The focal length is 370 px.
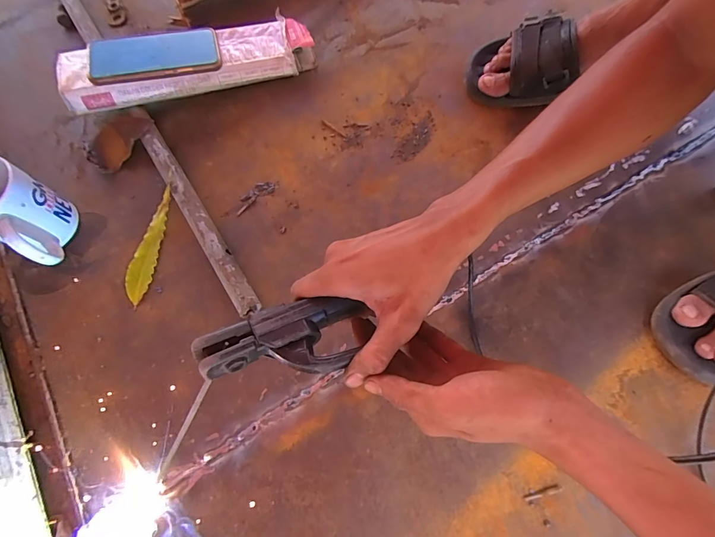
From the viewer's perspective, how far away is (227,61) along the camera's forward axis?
52.0 cm

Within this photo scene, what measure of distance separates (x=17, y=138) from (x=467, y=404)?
704 millimetres

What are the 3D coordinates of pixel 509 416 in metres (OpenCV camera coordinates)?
(0.087, 0.085, 0.214)

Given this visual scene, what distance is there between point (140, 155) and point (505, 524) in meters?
0.612

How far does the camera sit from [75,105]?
19.54 inches

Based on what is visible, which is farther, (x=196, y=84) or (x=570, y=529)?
(x=196, y=84)

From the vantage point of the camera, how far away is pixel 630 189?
0.465m

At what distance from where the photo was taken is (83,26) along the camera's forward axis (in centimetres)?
59.0

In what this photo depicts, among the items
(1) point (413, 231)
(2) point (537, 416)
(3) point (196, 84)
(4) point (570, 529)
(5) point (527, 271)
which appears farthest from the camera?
(3) point (196, 84)

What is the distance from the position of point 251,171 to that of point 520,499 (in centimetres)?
48.9

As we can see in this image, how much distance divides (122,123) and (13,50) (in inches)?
12.35

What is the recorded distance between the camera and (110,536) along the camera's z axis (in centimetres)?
35.4

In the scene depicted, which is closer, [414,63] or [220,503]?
[220,503]

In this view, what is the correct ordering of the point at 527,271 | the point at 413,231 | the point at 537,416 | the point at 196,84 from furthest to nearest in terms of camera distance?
1. the point at 196,84
2. the point at 527,271
3. the point at 413,231
4. the point at 537,416

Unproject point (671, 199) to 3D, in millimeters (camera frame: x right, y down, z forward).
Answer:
(391, -86, 465)

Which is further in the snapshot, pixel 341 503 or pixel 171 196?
pixel 171 196

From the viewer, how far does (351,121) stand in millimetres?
534

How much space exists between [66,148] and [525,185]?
0.616 m

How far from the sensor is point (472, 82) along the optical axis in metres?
0.523

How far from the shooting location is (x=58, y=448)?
40.4 centimetres

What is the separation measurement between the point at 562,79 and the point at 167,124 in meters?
0.538

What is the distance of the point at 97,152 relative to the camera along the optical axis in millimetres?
516

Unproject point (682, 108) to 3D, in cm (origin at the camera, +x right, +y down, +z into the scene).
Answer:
(25.0, -12.3, 28.8)
